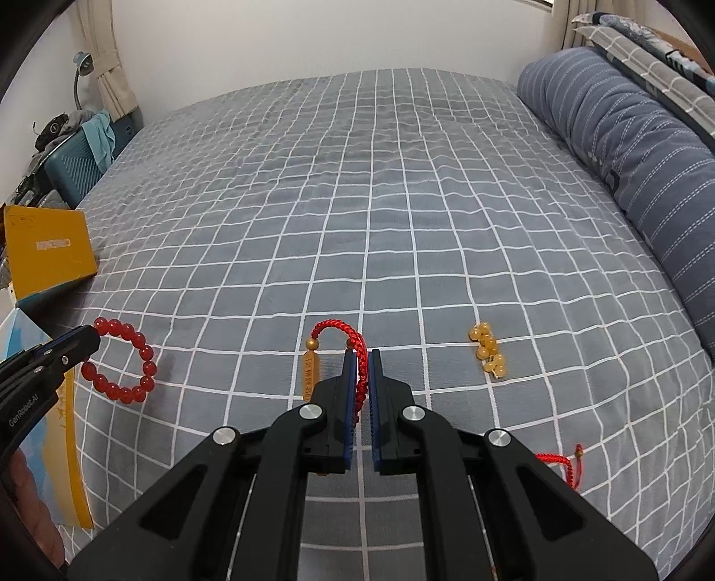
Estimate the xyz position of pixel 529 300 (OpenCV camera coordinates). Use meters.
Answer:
(0.154, 0.009, 0.226)

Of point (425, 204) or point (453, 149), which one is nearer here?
point (425, 204)

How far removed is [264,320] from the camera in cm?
23.0

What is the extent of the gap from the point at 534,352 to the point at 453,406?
0.086 m

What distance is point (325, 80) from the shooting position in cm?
68.3

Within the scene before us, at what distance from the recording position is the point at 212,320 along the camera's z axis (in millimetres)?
231

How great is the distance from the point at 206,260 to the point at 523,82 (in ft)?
2.924

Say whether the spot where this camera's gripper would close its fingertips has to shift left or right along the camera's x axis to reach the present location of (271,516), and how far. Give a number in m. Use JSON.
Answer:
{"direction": "left", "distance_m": 0.019}

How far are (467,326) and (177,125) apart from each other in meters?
1.040

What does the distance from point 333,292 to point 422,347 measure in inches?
3.64

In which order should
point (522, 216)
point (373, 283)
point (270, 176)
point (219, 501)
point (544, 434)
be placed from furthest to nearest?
point (270, 176), point (522, 216), point (373, 283), point (544, 434), point (219, 501)

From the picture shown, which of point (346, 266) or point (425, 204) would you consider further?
point (425, 204)

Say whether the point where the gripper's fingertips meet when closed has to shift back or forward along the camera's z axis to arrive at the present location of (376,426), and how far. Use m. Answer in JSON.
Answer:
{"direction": "back", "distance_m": 0.057}

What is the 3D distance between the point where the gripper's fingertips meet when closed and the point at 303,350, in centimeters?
9.5

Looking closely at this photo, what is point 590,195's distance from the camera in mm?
349

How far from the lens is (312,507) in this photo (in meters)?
0.135

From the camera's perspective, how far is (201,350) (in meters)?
0.211

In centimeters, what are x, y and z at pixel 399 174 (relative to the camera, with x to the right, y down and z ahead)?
(5.1, -17.3, 38.2)

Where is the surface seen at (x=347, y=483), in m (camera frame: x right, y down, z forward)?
(-0.011, 0.124, 0.146)

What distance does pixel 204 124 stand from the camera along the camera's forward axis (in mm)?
619

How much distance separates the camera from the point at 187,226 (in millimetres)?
335

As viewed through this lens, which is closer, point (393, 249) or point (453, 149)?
point (393, 249)

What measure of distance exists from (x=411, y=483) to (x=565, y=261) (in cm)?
27.8

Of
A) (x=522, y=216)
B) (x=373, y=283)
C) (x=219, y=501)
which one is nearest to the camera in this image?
(x=219, y=501)

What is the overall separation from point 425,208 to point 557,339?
0.704 ft

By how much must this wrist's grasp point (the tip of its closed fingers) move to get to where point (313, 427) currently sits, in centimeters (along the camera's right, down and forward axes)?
(-1.5, 0.1, -6.2)

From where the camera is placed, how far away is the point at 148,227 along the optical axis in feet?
1.163
